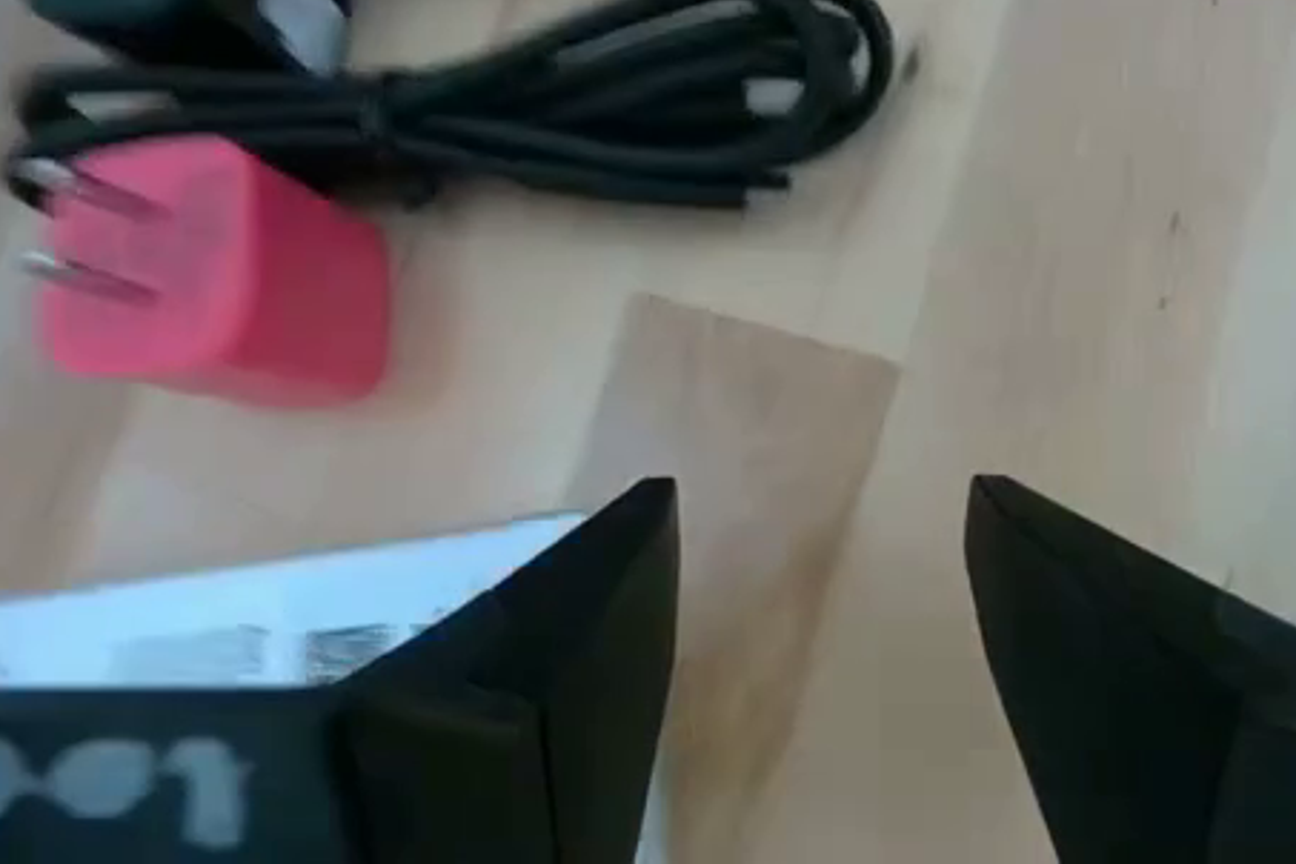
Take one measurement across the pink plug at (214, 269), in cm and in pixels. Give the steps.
Physical size ≈ 3.6 cm
Edges: (195, 391), (235, 145)
Size in the image = √((235 - 195)² + (391 - 145)²) = 249 px
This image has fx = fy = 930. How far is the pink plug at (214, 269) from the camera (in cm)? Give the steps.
Distance from the camera = focal length × physical size / size in the image = 930 × 3.6 / 249 = 13.4 cm
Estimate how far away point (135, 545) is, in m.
0.158
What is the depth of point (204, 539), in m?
0.156
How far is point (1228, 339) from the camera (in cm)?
13.3
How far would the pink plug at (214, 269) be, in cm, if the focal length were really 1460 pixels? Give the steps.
Distance from the camera = focal length × physical size / size in the image = 1460 × 3.6 / 249 = 21.1 cm
